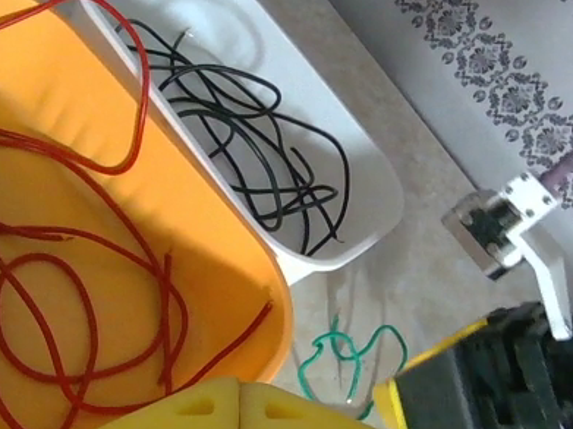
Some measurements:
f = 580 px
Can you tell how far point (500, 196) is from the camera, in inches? Around 11.0 in.
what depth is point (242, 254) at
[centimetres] Around 29.2 cm.
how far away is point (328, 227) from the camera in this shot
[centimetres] Around 40.2 cm.
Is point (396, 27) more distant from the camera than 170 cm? No.
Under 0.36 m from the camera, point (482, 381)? Yes.
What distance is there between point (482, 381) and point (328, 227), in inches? Around 6.3 in.
